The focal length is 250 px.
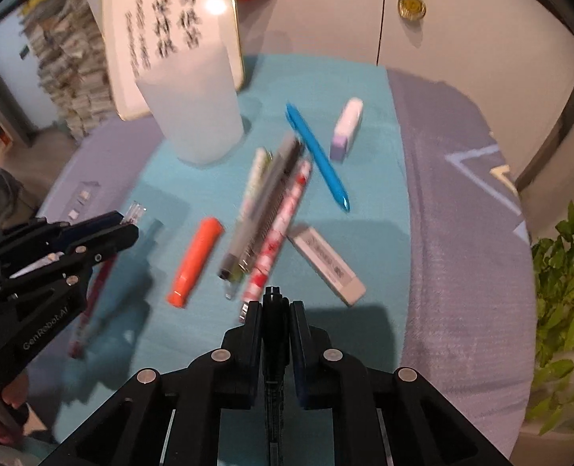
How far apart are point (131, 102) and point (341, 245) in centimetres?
32.7

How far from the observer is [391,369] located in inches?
4.86

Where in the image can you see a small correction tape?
[346,129]

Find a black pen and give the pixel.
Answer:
(275, 351)

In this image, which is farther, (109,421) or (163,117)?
(163,117)

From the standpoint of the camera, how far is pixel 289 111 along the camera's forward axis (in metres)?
0.229

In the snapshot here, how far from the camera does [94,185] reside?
21.6cm

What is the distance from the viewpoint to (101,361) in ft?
0.414

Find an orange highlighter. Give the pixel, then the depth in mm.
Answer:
(196,267), 155 mm

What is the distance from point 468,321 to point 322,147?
7.43 inches

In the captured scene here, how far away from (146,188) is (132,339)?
13.9 centimetres

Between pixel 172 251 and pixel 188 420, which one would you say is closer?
pixel 188 420

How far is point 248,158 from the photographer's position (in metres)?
0.211

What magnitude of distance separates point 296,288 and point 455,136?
9.89 inches

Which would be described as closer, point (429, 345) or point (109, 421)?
point (109, 421)

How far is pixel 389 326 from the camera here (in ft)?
0.450

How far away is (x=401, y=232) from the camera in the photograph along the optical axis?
0.551 feet

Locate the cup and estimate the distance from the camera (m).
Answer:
[194,113], 0.157 m

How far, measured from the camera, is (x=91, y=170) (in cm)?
23.0

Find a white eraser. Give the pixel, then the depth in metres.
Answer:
(327, 266), 0.149 metres

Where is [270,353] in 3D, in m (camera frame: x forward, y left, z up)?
(0.105, 0.007, -0.057)

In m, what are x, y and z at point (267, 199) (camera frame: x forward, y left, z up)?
(0.174, 0.014, 0.024)

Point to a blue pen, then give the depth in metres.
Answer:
(319,161), 0.193 metres
